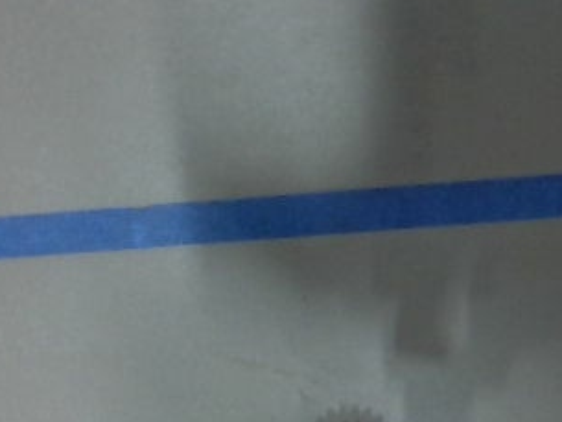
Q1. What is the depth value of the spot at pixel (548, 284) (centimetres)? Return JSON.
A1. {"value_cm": 18.7}

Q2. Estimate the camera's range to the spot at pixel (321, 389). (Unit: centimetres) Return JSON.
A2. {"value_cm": 20.1}

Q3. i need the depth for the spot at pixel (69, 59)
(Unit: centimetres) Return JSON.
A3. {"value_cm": 18.7}

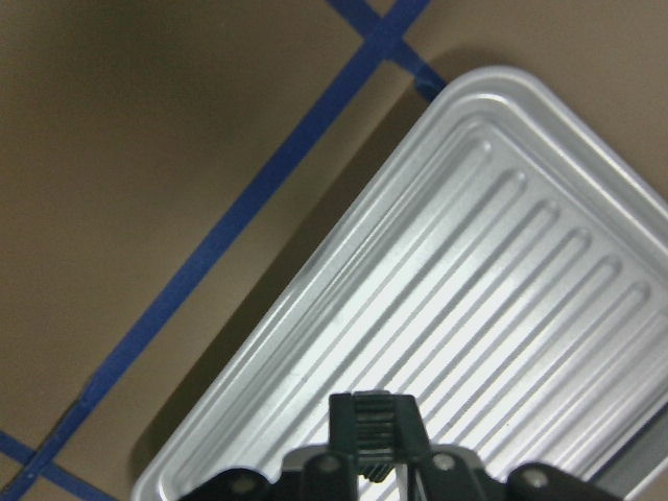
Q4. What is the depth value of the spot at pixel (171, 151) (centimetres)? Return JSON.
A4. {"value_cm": 19.0}

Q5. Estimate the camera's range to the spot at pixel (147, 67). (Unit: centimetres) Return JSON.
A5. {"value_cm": 18.1}

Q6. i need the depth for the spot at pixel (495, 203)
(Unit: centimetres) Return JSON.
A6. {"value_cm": 20.1}

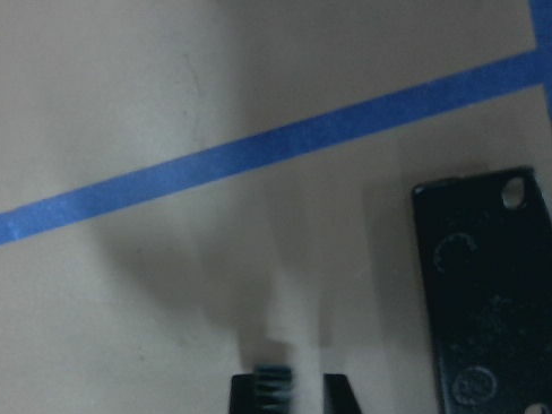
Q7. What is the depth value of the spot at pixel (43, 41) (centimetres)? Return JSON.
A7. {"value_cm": 14.9}

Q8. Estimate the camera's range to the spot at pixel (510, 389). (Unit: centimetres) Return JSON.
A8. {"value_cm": 16.8}

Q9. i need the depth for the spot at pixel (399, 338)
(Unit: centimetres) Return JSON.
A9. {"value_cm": 17.4}

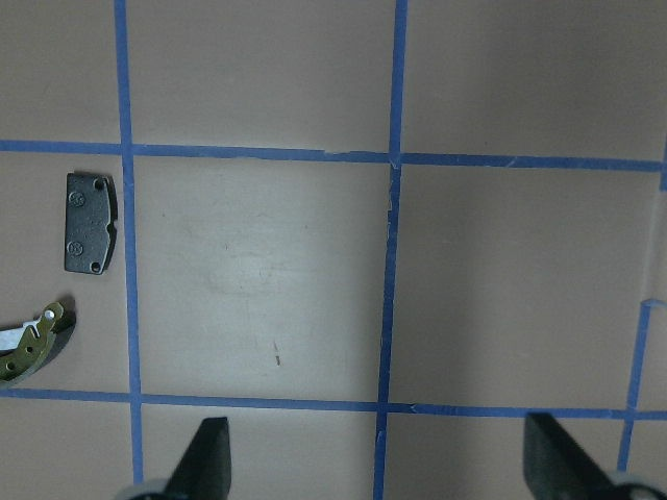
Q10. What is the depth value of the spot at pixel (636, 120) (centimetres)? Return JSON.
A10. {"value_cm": 42.1}

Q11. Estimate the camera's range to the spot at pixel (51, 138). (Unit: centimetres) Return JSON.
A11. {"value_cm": 42.8}

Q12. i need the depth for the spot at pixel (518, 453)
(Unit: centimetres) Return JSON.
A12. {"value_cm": 47.6}

